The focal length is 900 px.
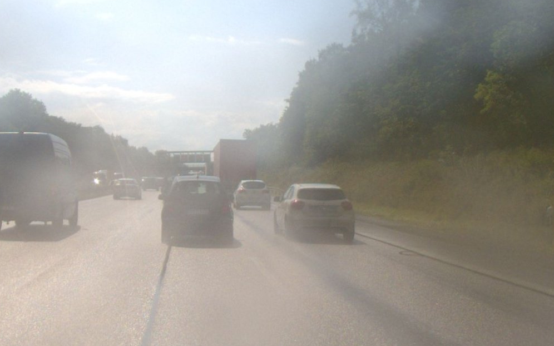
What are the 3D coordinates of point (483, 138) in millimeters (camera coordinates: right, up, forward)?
(11590, 1869, 51804)

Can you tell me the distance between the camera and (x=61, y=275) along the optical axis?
45.6ft

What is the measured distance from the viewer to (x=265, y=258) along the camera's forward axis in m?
17.6

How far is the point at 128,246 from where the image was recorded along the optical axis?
19916 millimetres

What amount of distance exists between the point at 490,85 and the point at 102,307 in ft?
132

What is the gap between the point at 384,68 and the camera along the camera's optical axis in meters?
68.8

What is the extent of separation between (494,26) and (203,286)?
42497 mm

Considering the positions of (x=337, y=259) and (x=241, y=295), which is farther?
(x=337, y=259)

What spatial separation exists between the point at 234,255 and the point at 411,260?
11.5ft

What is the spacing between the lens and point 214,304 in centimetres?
1121

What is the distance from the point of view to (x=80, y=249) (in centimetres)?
1892

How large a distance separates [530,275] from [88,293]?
759 cm

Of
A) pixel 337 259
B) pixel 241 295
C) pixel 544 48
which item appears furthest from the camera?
pixel 544 48

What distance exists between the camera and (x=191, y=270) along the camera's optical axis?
49.6 feet

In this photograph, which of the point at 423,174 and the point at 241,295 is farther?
the point at 423,174

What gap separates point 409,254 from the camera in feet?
63.0

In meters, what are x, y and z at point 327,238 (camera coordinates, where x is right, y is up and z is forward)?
(1.32, -1.65, 23.91)

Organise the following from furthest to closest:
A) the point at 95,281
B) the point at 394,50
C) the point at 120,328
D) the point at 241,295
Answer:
the point at 394,50 > the point at 95,281 > the point at 241,295 > the point at 120,328

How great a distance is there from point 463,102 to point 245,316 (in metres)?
47.8

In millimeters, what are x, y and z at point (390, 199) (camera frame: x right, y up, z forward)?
(6320, -1396, 50805)

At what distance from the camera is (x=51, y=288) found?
12.1m

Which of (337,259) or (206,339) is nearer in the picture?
(206,339)

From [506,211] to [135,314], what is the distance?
24.9 meters
